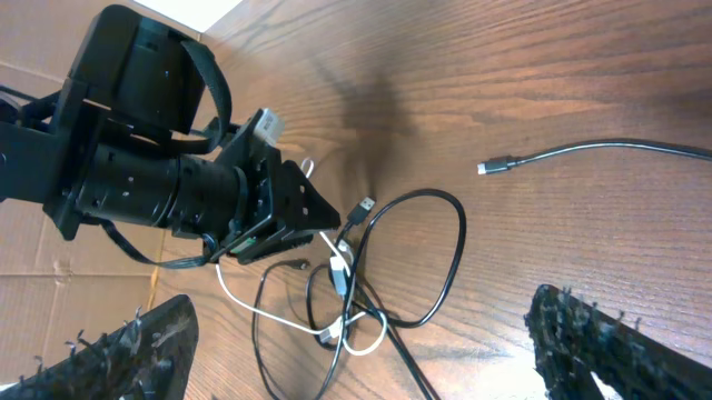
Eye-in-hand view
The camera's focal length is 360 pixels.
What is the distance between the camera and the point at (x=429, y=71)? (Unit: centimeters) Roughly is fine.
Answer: 36 centimeters
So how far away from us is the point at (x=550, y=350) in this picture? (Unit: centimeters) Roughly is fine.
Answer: 9 centimeters
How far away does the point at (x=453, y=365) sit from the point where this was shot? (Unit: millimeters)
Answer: 291 millimeters
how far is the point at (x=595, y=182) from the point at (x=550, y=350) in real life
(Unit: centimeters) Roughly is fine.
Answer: 20 centimeters
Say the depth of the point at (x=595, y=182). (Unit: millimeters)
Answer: 241 millimeters
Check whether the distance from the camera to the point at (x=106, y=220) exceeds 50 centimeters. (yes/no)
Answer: No
